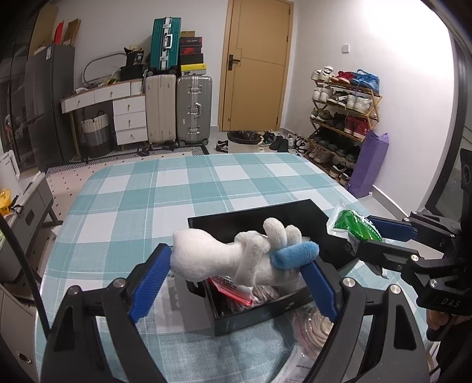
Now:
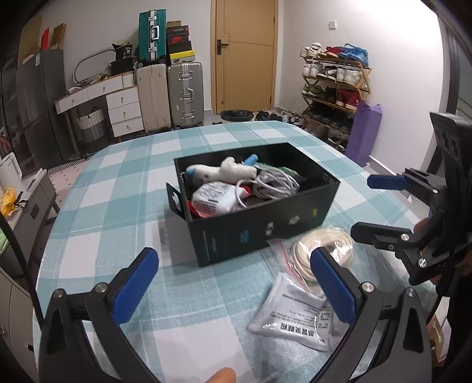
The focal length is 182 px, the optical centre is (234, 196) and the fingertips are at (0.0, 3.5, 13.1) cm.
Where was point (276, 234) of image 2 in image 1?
[294, 306]
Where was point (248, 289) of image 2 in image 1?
[262, 357]
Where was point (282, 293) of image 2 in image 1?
[296, 364]
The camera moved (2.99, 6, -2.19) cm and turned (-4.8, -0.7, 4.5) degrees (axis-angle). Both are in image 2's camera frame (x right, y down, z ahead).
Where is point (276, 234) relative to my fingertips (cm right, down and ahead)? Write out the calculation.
Same point in image 1: (294, 306)
Lens distortion: too large to triangulate
Depth: about 19.6 cm
Right of the camera: about 4.6 cm
Down from the camera: about 4.3 cm
From the fingertips = (right, down, depth) - fingertips = (4.6, 4.3, 19.6) - (0.0, 3.5, 13.1) = (4.6, 0.8, 6.5) cm
Between the fingers? no
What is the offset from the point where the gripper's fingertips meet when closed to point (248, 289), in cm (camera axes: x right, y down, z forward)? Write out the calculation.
Same point in image 1: (262, 357)
Lens distortion: too large to triangulate
Depth: about 16.6 cm
Right of the camera: about 1.3 cm
Down from the camera: about 9.4 cm
From the fingertips = (right, down, depth) - fingertips = (1.3, 9.4, 16.6) - (0.0, 3.5, 13.1) = (1.3, 5.9, 3.5) cm
Between the fingers? no
